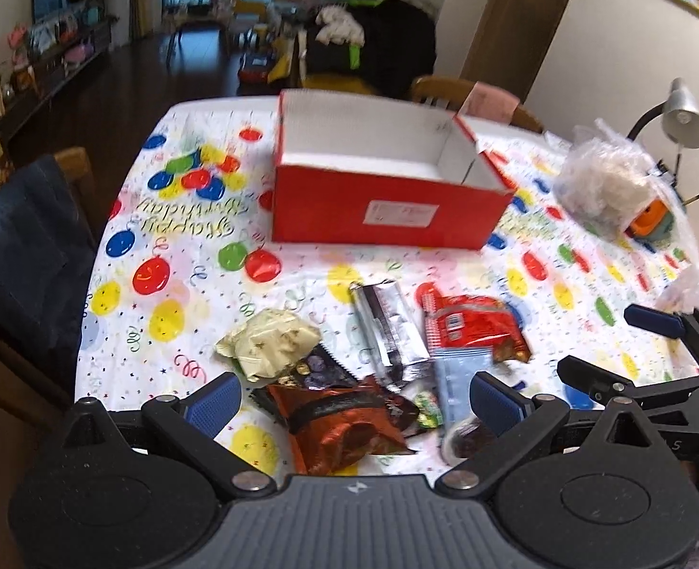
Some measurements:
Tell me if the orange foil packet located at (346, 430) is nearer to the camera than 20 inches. Yes
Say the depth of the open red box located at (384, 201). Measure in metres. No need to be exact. 0.38
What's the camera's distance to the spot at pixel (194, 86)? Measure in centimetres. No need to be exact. 226
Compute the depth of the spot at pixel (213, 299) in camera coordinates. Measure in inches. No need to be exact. 14
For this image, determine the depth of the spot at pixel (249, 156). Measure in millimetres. 514
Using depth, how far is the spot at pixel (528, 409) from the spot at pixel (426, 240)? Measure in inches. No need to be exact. 14
